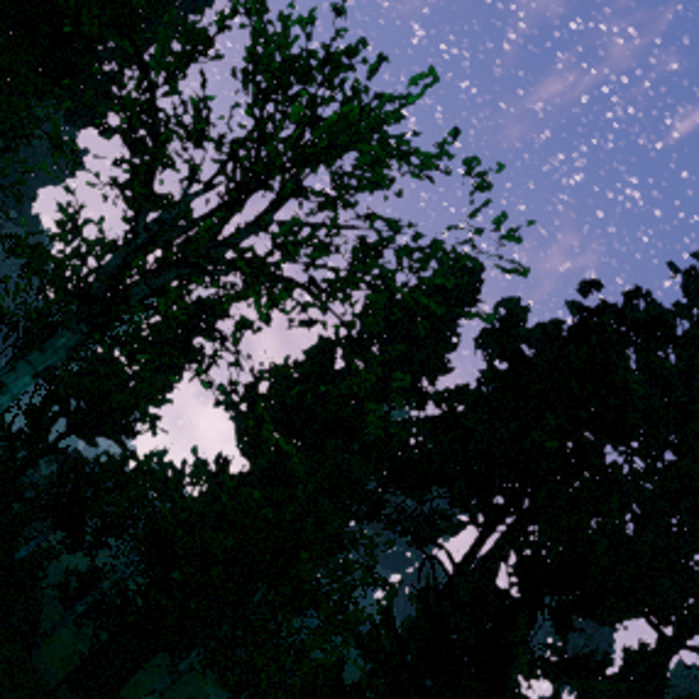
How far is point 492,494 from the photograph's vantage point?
84.3ft

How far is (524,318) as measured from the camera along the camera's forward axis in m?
50.2

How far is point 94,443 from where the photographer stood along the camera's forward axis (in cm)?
5643

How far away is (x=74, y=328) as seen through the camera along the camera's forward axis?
2320cm

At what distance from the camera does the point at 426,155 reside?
74.9ft

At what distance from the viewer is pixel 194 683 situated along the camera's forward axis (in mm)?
68945
